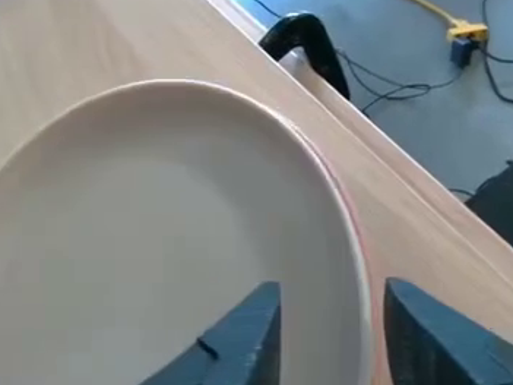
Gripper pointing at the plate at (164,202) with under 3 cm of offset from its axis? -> no
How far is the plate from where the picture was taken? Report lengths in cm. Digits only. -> 17.9
